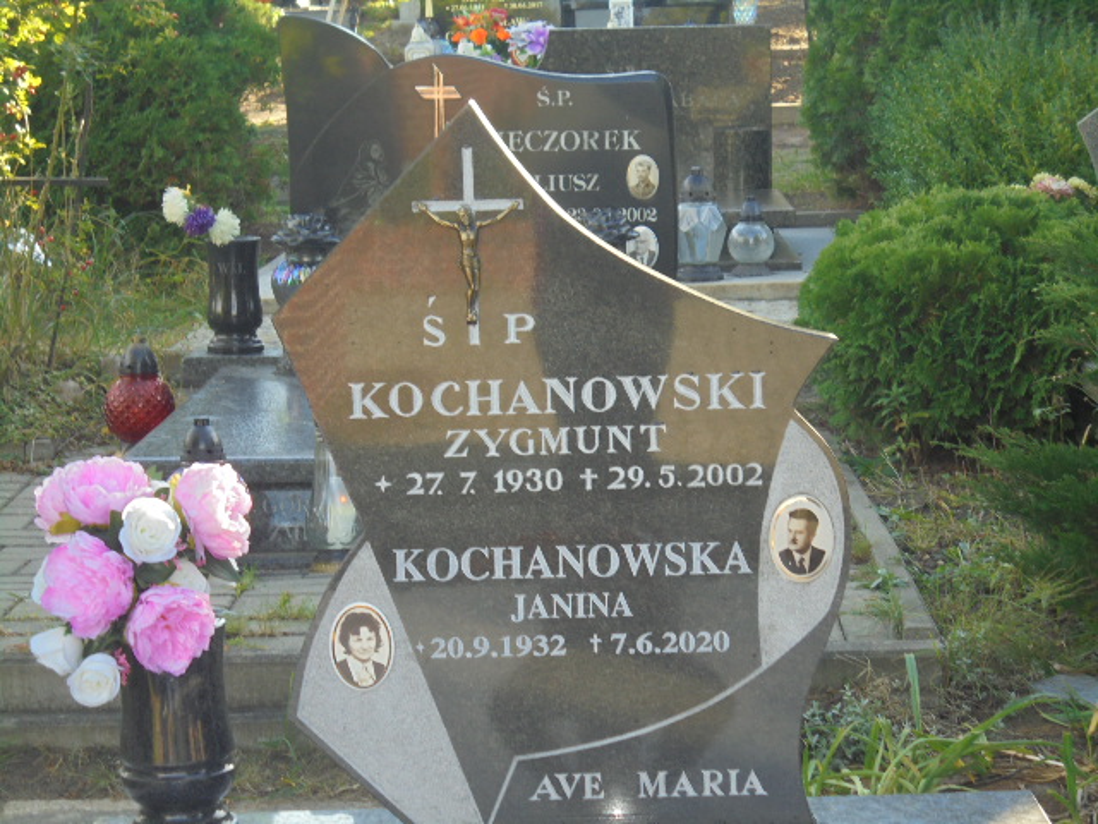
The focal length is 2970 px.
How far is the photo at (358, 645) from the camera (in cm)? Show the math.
Opposite edges: (362, 603), (362, 688)
True size ~ 11.9 cm
Size in pixels = 688 - 603 = 85 px
Distance = focal length * true size / size in pixels = 2970 * 11.9 / 85 = 415.8 cm
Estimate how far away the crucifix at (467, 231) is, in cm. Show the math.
Opposite edges: (465, 146), (475, 326)
True size ~ 24.6 cm
Size in pixels = sqrt((475 - 465)**2 + (326 - 146)**2) = 180 px
Distance = focal length * true size / size in pixels = 2970 * 24.6 / 180 = 405.9 cm
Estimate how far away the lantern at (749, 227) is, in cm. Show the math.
Opposite edges: (751, 196), (751, 266)
True size ~ 19.9 cm
Size in pixels = 266 - 196 = 70 px
Distance = focal length * true size / size in pixels = 2970 * 19.9 / 70 = 844.3 cm
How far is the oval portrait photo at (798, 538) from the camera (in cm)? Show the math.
Opposite edges: (802, 494), (802, 581)
True size ~ 12.1 cm
Size in pixels = 581 - 494 = 87 px
Distance = focal length * true size / size in pixels = 2970 * 12.1 / 87 = 413.1 cm
